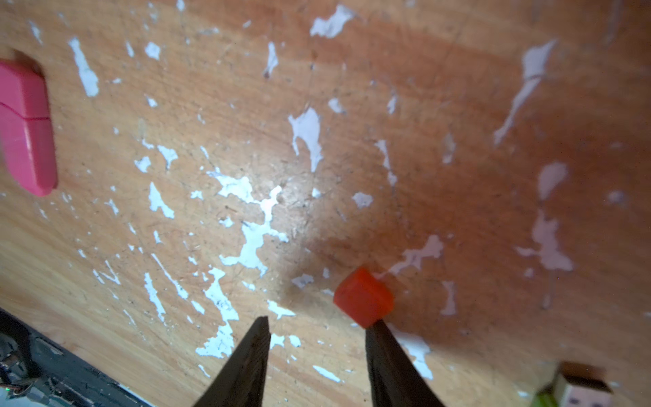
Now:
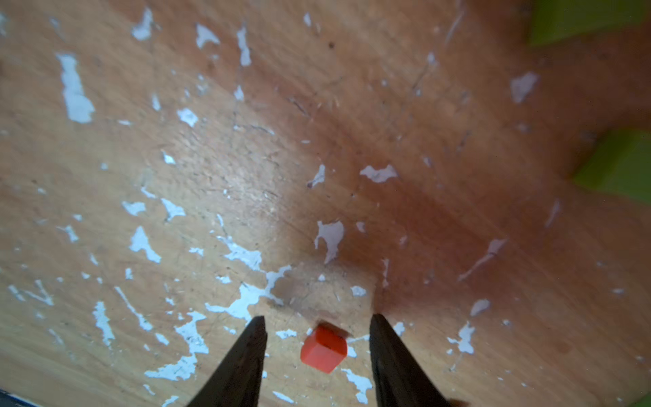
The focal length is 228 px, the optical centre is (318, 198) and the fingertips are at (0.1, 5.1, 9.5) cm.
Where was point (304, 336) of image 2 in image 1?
[322, 281]
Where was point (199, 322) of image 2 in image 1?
[221, 280]
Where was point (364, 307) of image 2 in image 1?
[377, 221]
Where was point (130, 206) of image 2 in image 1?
[140, 164]
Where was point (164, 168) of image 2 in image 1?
[151, 113]
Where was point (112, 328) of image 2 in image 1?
[160, 301]
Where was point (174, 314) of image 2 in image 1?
[199, 275]
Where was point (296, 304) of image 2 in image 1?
[300, 236]
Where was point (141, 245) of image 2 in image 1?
[157, 203]
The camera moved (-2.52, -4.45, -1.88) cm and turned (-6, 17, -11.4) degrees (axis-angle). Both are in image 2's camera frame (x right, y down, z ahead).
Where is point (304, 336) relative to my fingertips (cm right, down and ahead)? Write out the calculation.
In image 1: (322, 281)
Lens distortion: small
Without the rotation = (322, 281) rotated by (6, -17, 11.4) degrees = (239, 251)
Shift in y = 251 - 336 = -85 px
Pixels from centre = 251 - 198 = 53 px
Depth = (focal length * move down - pixels from centre * move ahead) / shift = (228 * (-4.45) - 53 * (-1.88)) / (-85) = (-1014.6 - (-99.64)) / (-85) = -914.96 / (-85) = 10.8 cm
Right of the camera ~ -0.7 cm
Down from the camera ~ 6.1 cm
From the fingertips = (right, down, depth) - fingertips = (-0.7, 6.1, 10.8) - (0.1, 5.1, 9.5) = (-0.8, 1.0, 1.3) cm
Between the fingers? maybe
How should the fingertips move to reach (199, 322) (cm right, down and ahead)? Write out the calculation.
In image 1: (221, 280)
Lens distortion: small
Without the rotation = (221, 280) rotated by (6, -17, 11.4) degrees = (116, 236)
Shift in y = 236 - 322 = -86 px
Pixels from centre = 236 - 198 = 38 px
Depth = (focal length * move down - pixels from centre * move ahead) / shift = (228 * (-4.45) - 38 * (-1.88)) / (-86) = (-1014.6 - (-71.44)) / (-86) = -943.16 / (-86) = 11.0 cm
Right of the camera ~ -5.8 cm
Down from the camera ~ 5.6 cm
From the fingertips = (right, down, depth) - fingertips = (-5.8, 5.6, 11.0) - (0.1, 5.1, 9.5) = (-5.9, 0.5, 1.5) cm
Between the fingers? no
